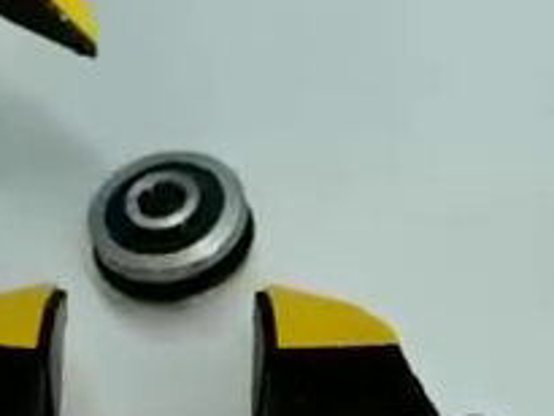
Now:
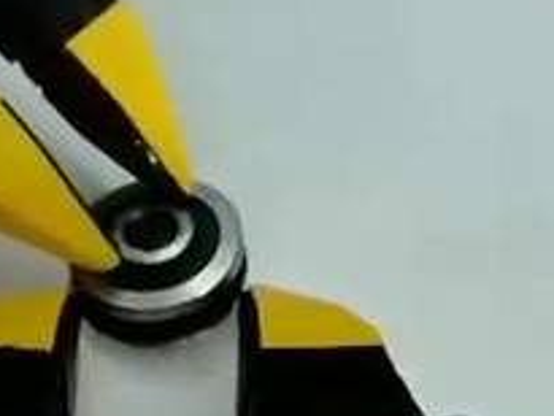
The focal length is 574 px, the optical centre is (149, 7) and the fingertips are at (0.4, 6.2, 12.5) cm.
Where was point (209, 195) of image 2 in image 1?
[212, 164]
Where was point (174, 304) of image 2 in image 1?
[185, 264]
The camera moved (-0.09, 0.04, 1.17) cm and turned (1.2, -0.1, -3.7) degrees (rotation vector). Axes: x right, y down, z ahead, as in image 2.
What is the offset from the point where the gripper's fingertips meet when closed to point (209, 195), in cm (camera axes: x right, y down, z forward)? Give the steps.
Match in image 1: (212, 164)
Lens distortion: too large to triangulate
Estimated depth ≈ 13.3 cm
Right of the camera ≈ 1.5 cm
Down from the camera ≈ 4.5 cm
From the fingertips = (right, down, depth) - fingertips = (1.5, 4.5, 13.3) - (0.4, 6.2, 12.5) = (1.1, -1.7, 0.8) cm
Between the fingers? maybe
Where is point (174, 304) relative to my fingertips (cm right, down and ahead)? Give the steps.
Match in image 1: (185, 264)
Lens distortion: too large to triangulate
Estimated depth ≈ 11.0 cm
Right of the camera ≈ 0.5 cm
Down from the camera ≈ 6.3 cm
From the fingertips = (right, down, depth) - fingertips = (0.5, 6.3, 11.0) - (0.4, 6.2, 12.5) = (0.1, 0.1, -1.5) cm
Between the fingers? yes
